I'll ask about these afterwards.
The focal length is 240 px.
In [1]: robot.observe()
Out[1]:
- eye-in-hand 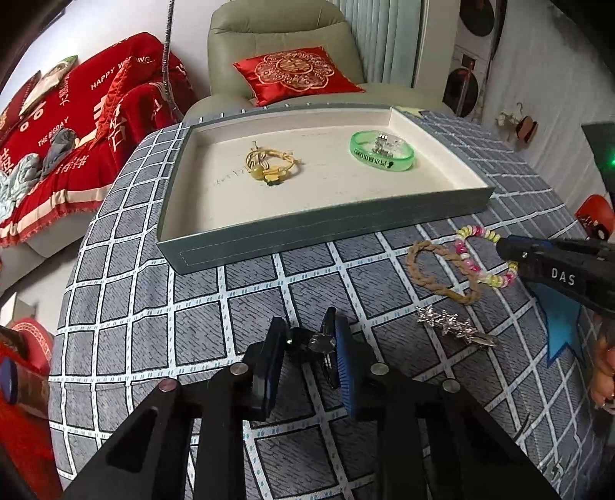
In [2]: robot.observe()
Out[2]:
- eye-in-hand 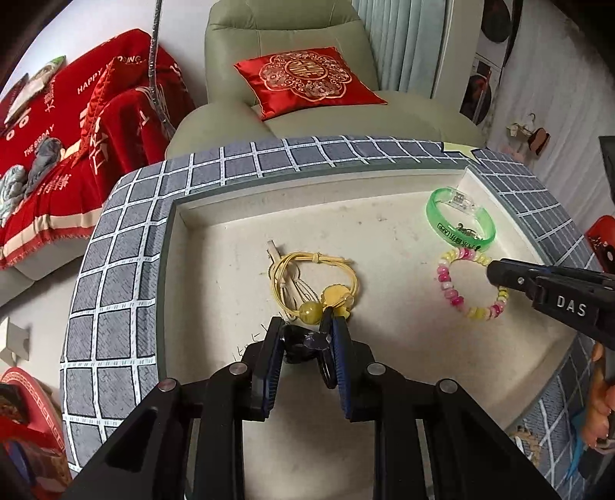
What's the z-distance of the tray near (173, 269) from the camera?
About 131 mm
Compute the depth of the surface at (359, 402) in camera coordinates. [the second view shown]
About 63 mm
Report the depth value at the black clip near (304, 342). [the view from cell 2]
About 110 mm
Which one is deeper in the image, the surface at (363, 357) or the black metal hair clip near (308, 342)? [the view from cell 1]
The black metal hair clip near (308, 342)
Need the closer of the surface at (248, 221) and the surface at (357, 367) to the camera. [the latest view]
The surface at (357, 367)
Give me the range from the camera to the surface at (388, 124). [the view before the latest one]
About 308 mm
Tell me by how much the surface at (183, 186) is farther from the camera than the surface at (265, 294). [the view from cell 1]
About 45 mm
